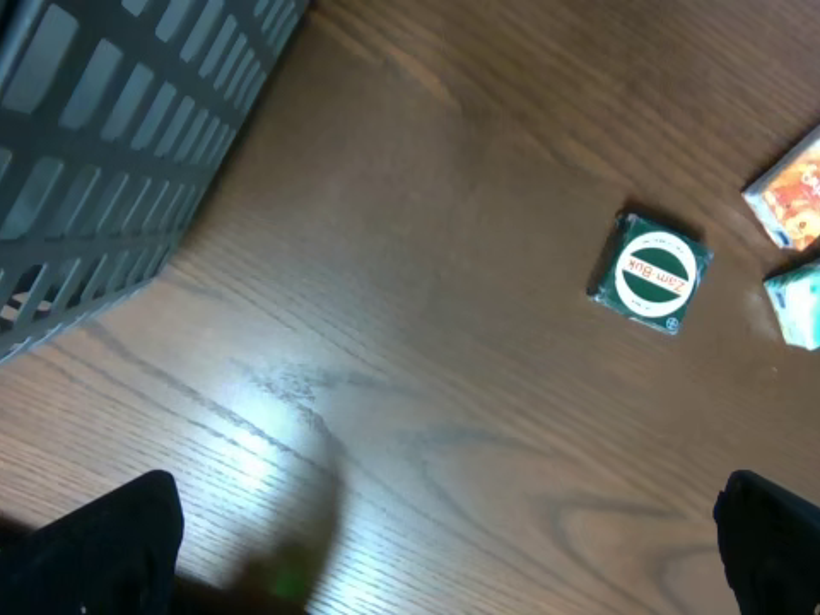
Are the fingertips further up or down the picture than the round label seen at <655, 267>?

down

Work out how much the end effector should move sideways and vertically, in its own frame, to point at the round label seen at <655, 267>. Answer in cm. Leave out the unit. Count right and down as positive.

13.7, 6.3

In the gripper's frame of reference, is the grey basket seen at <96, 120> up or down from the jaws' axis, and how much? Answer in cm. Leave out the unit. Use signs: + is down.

-5.0

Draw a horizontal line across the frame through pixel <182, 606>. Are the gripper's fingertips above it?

yes

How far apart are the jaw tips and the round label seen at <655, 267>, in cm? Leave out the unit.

30.7

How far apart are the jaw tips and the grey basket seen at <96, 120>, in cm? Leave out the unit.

16.1

